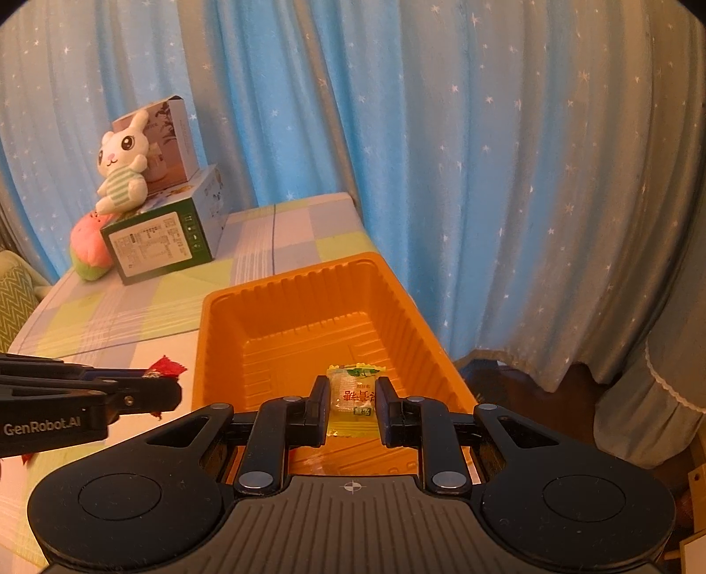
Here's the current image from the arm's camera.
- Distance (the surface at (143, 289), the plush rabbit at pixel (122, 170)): 22.4cm
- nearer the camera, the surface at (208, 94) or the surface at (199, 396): the surface at (199, 396)
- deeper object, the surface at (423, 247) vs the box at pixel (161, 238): the surface at (423, 247)
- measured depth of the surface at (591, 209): 68.8cm
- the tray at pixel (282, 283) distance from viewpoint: 37.8cm
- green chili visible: no
